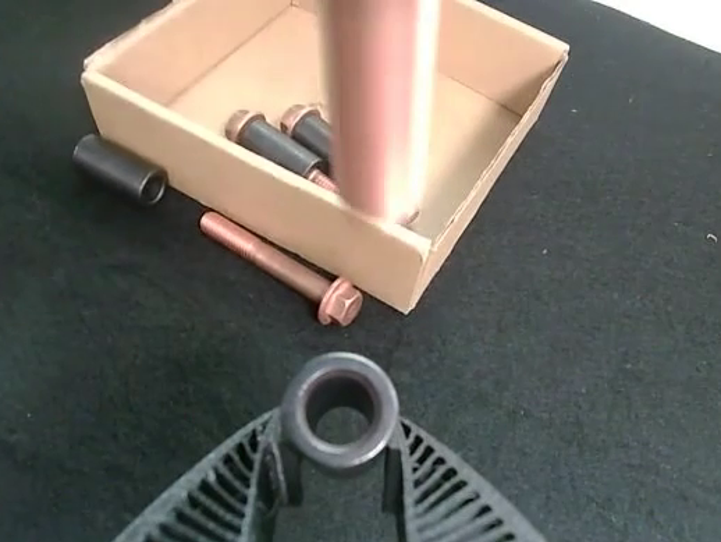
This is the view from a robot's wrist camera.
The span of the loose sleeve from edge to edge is 0.016m.
